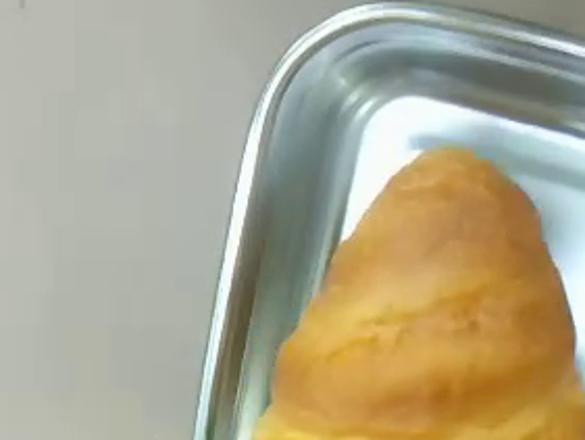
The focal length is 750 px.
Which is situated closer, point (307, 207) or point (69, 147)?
point (307, 207)

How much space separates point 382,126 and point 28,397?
5.68 inches

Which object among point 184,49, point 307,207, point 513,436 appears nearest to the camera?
point 513,436

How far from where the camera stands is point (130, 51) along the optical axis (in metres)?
0.21

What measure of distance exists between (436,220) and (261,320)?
0.08 meters

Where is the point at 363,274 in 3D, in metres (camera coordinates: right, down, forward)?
(0.010, 0.008, 0.106)

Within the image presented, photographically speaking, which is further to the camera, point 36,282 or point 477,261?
point 36,282

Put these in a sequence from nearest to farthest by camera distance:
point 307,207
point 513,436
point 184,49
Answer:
point 513,436
point 307,207
point 184,49

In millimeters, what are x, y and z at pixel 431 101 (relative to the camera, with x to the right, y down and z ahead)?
(36, -32, 193)

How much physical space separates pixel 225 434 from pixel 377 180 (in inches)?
3.03

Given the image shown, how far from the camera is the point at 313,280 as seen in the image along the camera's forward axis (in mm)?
202

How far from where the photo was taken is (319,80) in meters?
0.16

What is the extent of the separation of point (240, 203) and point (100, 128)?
0.09 meters

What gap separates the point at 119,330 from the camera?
0.23 m

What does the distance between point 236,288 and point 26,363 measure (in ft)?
0.37

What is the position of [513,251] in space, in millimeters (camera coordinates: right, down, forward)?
(31, 4, 103)

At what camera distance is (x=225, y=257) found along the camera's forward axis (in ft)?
0.51

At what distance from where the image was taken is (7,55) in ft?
0.73

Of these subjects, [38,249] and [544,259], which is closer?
[544,259]

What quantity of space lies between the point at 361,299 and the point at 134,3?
14.3 cm

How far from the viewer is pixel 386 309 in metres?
0.10

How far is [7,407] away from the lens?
239mm

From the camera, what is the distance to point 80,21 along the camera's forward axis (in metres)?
0.22
